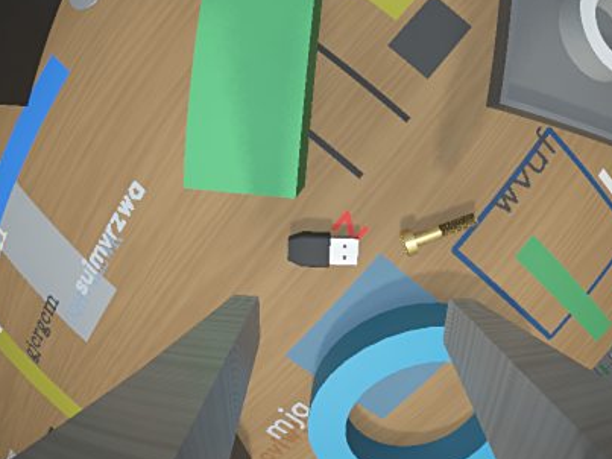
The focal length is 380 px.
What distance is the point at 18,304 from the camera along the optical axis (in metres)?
0.19

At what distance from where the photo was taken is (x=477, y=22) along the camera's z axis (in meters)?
0.14

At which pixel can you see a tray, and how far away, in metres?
(555, 72), 0.135 metres

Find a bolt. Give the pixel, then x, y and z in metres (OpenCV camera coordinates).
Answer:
(435,233), at (0.053, 0.002, 0.151)

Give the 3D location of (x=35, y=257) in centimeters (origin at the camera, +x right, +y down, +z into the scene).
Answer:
(-15.8, 1.9, 18.2)

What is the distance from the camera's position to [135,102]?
0.516ft

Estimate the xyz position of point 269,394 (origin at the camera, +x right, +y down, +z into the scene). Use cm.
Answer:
(-2.0, 8.6, 18.6)

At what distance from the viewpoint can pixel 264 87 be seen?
0.12 metres

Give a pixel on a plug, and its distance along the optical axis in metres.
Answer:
[321, 250], 0.155 metres

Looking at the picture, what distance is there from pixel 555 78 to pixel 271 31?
12.7 cm

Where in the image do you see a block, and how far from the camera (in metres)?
(257, 53), 0.115 metres

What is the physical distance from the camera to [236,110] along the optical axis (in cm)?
12.0

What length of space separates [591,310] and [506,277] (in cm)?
6.4

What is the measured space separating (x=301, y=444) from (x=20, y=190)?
0.703 ft

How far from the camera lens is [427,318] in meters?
0.15

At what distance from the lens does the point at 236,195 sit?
0.535 ft

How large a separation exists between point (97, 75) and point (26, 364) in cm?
19.9

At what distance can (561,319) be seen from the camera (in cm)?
16.4
